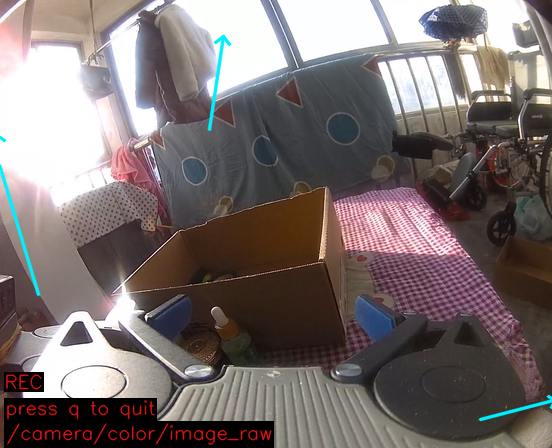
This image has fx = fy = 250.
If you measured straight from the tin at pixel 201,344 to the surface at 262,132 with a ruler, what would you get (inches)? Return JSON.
{"answer_in": 56.5}

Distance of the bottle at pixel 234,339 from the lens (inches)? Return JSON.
{"answer_in": 8.8}

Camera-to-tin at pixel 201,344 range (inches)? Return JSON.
{"answer_in": 10.0}

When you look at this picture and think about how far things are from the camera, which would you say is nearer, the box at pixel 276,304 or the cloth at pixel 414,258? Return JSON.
{"answer": "box"}

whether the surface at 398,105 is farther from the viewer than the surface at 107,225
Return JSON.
{"answer": true}

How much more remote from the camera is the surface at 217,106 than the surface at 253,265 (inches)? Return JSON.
{"answer_in": 39.5}

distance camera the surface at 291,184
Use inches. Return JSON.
{"answer_in": 62.8}

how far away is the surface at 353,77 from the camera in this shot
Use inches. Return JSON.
{"answer_in": 49.2}

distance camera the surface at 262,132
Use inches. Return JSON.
{"answer_in": 58.4}

